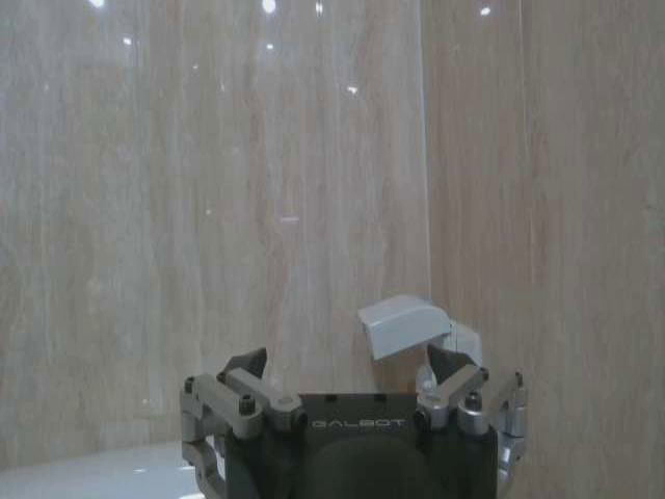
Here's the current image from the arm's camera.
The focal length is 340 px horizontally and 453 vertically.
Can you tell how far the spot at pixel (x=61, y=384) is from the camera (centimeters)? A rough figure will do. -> 51 cm
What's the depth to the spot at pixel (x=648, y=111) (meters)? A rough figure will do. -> 0.24 m
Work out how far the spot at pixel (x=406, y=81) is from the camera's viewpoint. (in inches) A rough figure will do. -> 24 in
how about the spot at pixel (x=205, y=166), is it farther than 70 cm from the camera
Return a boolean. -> false
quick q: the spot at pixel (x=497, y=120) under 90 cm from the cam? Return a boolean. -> true
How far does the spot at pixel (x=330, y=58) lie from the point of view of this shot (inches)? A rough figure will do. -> 23 in
